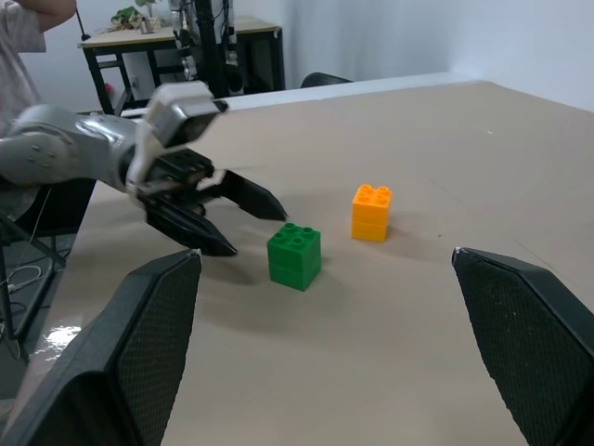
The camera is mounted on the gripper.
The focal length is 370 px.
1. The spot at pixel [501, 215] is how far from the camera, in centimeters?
From where the picture was taken, the spot at pixel [501, 215] is about 36.1 cm away.
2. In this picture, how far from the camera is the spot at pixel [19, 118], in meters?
Relative to the camera, the spot at pixel [19, 118] sits at a depth of 0.299 m.
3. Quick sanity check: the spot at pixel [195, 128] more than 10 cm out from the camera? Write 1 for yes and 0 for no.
1
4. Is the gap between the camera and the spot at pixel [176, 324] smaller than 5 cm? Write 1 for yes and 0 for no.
0
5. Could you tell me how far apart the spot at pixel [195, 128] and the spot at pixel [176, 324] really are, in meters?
From the spot at pixel [195, 128] to the spot at pixel [176, 324] it is 0.211 m.
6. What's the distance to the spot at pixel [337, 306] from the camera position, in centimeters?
The depth of the spot at pixel [337, 306] is 26.6 cm.
